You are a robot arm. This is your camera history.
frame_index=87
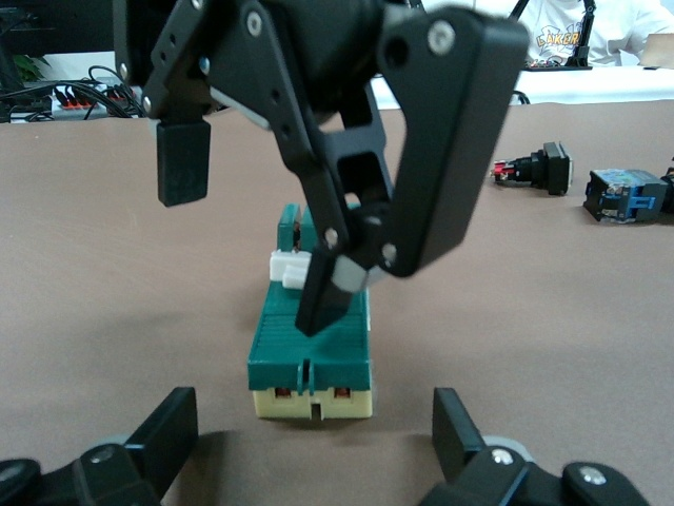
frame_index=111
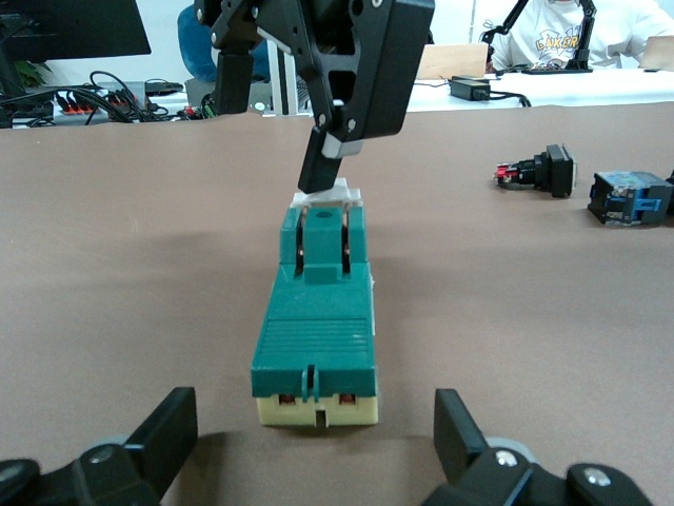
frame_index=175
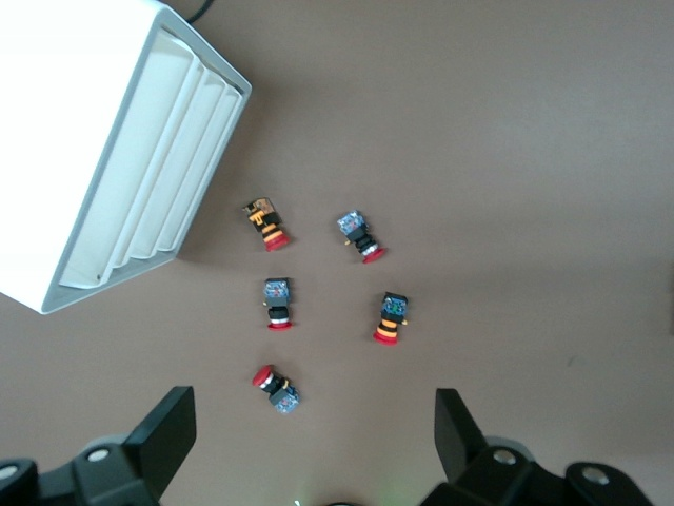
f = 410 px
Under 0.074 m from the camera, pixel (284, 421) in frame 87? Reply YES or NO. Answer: NO
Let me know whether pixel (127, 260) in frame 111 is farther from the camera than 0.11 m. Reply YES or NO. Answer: YES
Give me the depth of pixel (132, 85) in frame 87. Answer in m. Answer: ~0.153 m
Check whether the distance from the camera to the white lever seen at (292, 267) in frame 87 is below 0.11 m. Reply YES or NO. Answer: NO
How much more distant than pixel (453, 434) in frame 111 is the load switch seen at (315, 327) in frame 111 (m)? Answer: ~0.031 m
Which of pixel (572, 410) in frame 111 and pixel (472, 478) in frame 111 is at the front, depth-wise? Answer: Pixel (472, 478) in frame 111
